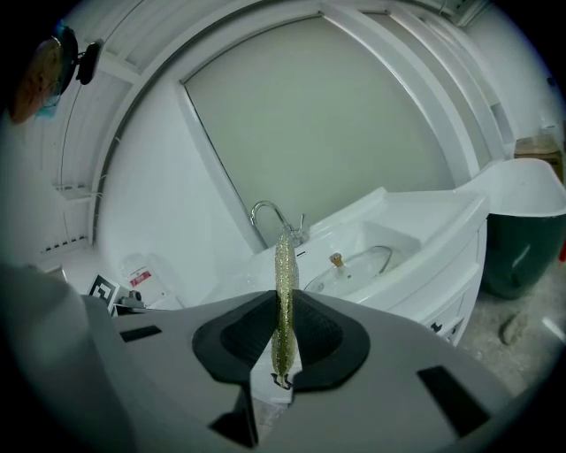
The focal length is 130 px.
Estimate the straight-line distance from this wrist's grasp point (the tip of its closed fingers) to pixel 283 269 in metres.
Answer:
0.018

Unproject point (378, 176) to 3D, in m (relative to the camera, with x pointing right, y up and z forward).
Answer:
(0.576, 0.306, 0.697)

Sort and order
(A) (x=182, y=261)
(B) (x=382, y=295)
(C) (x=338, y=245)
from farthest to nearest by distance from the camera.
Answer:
(A) (x=182, y=261) → (C) (x=338, y=245) → (B) (x=382, y=295)

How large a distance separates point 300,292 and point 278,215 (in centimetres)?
51.6

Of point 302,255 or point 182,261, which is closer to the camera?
point 302,255

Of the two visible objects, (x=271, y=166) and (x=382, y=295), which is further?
(x=271, y=166)

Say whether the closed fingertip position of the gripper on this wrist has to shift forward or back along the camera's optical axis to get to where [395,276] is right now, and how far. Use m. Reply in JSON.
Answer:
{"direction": "forward", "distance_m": 0.060}

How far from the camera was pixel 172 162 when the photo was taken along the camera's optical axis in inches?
27.82

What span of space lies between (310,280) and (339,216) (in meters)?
0.328

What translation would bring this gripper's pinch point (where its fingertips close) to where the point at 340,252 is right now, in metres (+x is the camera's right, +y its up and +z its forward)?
(0.246, -0.060, 0.430)

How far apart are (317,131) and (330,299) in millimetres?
899

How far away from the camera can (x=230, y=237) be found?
2.409ft

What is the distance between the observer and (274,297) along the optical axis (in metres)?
0.099

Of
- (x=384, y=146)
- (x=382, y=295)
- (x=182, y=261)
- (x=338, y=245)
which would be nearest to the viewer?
(x=382, y=295)

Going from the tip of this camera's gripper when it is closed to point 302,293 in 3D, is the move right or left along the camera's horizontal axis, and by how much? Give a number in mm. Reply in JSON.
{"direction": "right", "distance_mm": 21}

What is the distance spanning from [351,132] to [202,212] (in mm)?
1043

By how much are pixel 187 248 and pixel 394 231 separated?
1130 mm

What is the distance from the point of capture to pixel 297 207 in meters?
0.803

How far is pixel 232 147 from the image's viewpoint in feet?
2.602

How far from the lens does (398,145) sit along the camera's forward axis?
634 mm

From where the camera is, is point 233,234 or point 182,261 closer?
point 233,234

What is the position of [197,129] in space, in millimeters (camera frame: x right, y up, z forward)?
(-637, 707, 749)

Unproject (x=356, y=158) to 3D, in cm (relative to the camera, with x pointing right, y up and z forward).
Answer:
(43.7, 40.7, 70.0)

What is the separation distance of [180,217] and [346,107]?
1312 millimetres

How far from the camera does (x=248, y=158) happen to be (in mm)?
793

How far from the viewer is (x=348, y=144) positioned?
69.1cm

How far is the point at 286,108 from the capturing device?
69.7 centimetres
